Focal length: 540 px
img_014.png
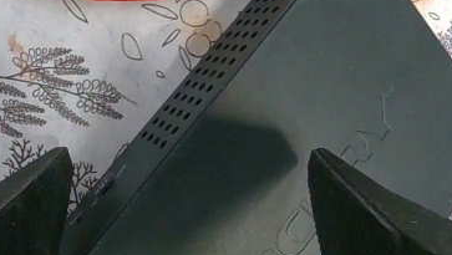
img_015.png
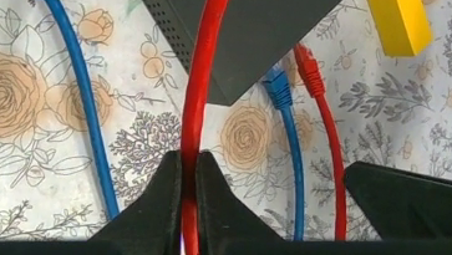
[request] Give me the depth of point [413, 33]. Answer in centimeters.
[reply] ~37.4cm
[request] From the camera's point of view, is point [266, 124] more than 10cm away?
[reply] yep
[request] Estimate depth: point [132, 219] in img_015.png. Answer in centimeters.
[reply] ~9.4cm
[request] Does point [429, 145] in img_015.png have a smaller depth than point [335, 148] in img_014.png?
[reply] nope
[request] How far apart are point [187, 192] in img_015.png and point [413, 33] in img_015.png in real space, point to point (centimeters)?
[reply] ~29.8cm
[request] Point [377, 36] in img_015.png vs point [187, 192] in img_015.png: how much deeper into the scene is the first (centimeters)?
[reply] ~26.6cm
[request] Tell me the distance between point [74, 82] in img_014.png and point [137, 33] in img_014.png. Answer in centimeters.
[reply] ~2.3cm
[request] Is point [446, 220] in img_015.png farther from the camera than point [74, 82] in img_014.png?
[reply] yep
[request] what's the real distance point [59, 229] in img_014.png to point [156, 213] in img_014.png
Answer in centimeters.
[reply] ~2.5cm
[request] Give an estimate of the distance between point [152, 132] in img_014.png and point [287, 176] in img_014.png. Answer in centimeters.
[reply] ~4.1cm
